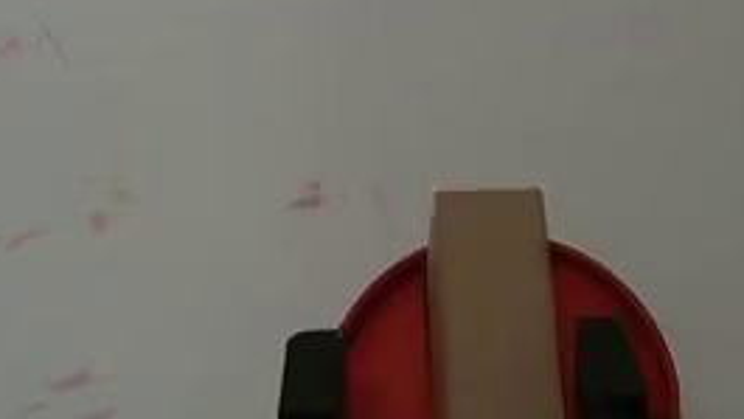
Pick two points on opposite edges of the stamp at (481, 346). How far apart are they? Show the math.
Real span ≈ 1.9 cm
Endpoints: (434, 350), (557, 341)
Span in the image = √((557 - 434)² + (350 - 341)²) = 123 px
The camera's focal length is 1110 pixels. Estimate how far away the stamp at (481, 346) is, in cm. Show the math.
Depth = focal length · real span / span in the image = 1110 · 1.9 / 123 = 17.1 cm
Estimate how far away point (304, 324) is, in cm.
22.5
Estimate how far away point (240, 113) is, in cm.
25.1
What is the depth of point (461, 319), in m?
0.174
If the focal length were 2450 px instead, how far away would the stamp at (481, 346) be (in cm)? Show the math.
Depth = focal length · real span / span in the image = 2450 · 1.9 / 123 = 37.8 cm
